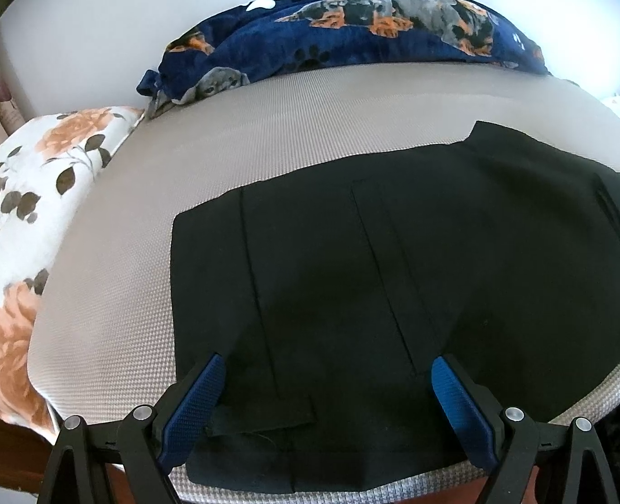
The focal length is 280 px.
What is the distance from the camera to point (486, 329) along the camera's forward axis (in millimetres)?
115

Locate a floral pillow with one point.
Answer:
[18, 223]

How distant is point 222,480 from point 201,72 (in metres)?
0.542

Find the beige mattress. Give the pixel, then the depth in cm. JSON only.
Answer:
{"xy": [112, 315], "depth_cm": 18.1}

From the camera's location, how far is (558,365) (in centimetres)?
9.4

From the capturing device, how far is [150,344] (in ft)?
0.522

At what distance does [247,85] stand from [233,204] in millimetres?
364

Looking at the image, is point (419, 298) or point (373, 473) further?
point (419, 298)

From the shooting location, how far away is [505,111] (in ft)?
0.899

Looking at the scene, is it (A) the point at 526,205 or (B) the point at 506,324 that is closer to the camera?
(B) the point at 506,324

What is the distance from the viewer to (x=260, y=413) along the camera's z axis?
0.110m

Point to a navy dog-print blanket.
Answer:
[371,29]

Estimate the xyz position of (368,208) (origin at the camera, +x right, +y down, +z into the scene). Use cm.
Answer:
(3.6, -2.7, 16.6)

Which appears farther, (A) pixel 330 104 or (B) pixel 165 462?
(A) pixel 330 104

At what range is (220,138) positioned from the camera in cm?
30.7

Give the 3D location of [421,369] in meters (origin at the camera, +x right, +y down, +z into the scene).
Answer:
(0.050, 0.053, 0.111)

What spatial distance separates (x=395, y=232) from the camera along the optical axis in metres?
0.154

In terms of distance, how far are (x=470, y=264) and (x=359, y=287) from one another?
0.213ft

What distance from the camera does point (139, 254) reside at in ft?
0.702

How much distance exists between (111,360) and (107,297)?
0.062 metres
